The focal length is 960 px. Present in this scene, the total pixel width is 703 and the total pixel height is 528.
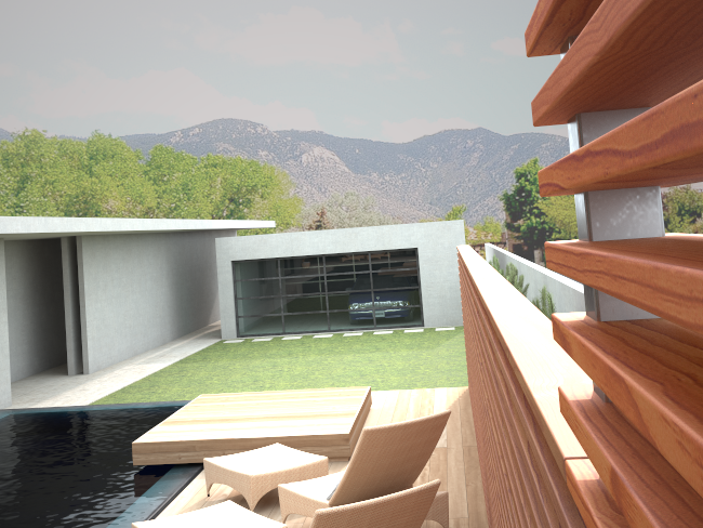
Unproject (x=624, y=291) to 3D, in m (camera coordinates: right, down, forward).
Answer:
(0.18, 0.02, 0.66)

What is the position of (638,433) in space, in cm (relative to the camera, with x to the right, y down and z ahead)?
(26, 15, 91)

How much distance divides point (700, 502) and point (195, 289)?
96.7 feet

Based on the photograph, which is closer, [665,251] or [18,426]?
[665,251]

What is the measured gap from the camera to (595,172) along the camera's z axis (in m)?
0.73

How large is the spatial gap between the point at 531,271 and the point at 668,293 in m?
17.9

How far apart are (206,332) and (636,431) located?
28.2 m

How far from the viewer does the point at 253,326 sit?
87.0ft

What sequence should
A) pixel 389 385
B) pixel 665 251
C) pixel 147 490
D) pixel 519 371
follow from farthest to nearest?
pixel 389 385 > pixel 147 490 > pixel 519 371 > pixel 665 251

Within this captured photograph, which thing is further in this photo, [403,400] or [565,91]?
[403,400]

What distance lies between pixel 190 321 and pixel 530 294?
13077 millimetres

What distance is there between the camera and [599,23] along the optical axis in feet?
2.13

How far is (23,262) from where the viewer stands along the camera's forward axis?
20.9 meters

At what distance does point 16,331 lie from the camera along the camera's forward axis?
20519 millimetres

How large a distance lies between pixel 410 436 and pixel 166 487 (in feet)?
9.44

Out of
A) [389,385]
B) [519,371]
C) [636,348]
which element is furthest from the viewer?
[389,385]

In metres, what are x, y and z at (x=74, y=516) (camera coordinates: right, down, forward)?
(-2.14, 1.93, 7.53)

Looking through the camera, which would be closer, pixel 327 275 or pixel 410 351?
pixel 410 351

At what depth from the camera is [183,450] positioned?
29.0ft

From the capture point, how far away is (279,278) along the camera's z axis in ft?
86.5

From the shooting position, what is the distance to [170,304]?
2695 centimetres

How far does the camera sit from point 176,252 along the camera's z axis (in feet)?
91.5

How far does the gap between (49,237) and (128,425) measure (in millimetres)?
10281
